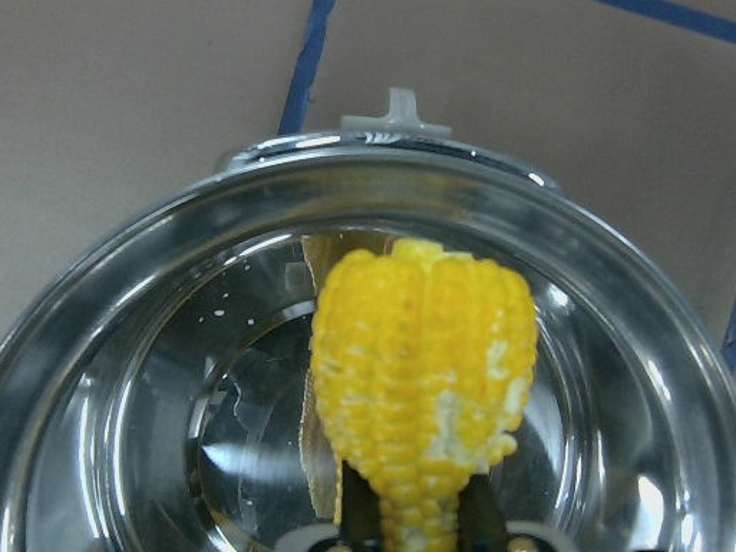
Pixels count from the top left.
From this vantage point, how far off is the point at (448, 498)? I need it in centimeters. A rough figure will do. 14 cm
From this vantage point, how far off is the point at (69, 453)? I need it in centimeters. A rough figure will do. 22 cm
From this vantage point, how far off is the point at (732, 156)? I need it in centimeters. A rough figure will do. 33 cm
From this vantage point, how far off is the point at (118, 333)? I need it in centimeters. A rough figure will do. 21 cm
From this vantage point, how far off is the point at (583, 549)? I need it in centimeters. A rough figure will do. 27 cm
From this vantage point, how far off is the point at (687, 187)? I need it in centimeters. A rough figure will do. 33 cm
